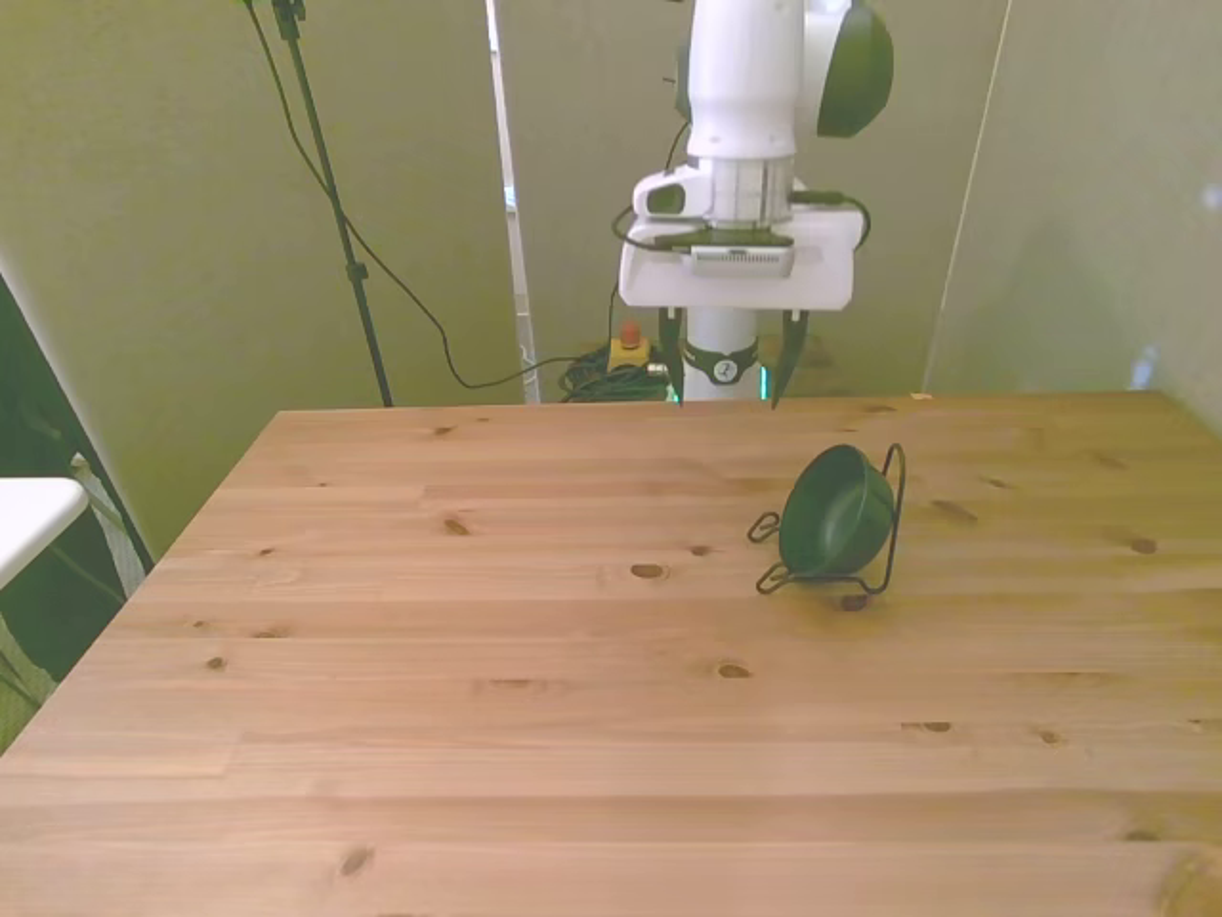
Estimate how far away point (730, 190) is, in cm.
58.1
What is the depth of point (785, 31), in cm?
53.2
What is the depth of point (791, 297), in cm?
64.1
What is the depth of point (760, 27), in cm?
52.6
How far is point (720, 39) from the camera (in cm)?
53.6
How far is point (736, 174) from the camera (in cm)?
57.4
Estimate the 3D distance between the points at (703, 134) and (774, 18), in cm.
9.0
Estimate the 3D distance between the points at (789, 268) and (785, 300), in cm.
2.8
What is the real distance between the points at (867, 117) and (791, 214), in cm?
11.0
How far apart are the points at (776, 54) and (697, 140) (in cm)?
8.2
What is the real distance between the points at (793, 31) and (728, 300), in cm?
20.5
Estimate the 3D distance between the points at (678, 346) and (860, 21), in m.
0.296
